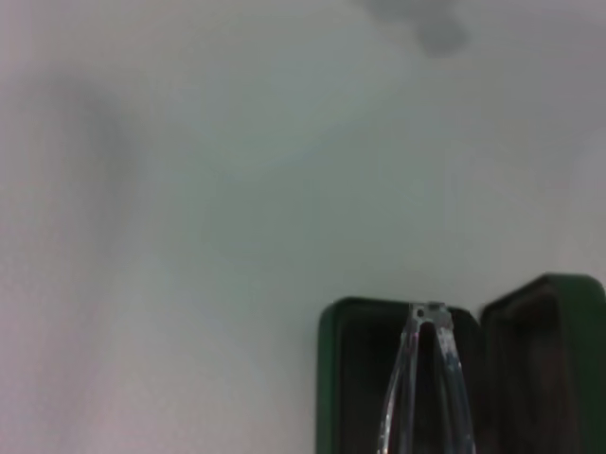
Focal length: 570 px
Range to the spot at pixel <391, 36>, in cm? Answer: 30.5 cm
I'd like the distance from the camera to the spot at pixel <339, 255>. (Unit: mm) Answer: 259 mm
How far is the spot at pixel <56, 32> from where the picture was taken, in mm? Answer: 267 mm
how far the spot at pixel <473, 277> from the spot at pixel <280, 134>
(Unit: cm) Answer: 11.3 cm
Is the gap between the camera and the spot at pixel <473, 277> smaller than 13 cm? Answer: nope
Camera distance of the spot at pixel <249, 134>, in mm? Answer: 270 mm
